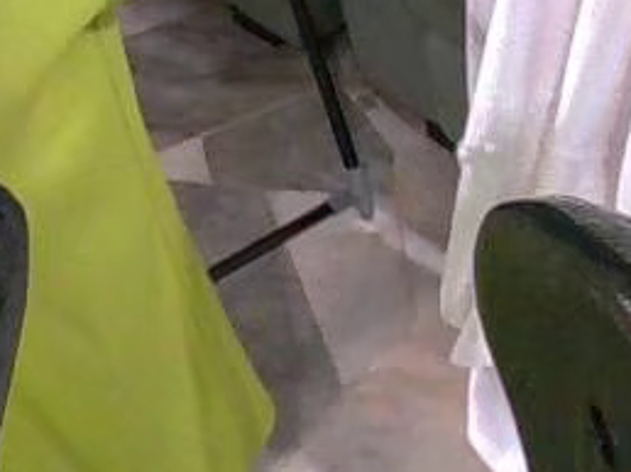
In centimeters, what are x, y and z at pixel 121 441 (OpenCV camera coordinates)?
(-9.3, 9.7, 46.6)

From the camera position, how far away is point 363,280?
3.485 ft

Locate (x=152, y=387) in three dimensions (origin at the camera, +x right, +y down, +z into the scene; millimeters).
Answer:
(-85, 77, 503)

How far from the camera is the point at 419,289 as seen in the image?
1.050 m

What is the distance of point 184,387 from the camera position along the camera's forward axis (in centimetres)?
53.2

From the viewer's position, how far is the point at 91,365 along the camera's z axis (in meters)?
0.446

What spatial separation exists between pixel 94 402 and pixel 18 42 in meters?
0.165

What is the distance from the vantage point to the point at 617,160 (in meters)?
0.545

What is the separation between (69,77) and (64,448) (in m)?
0.166

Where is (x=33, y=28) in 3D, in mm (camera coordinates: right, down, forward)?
(-123, -90, 412)

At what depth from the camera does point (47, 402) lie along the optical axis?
404 mm

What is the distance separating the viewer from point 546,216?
0.307 feet

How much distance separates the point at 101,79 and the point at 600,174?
273mm

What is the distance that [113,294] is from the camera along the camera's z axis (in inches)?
18.54

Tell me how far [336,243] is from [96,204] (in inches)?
25.72

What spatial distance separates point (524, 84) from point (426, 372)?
0.464 meters

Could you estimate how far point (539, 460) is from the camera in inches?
3.76

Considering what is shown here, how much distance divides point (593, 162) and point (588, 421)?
1.614 ft
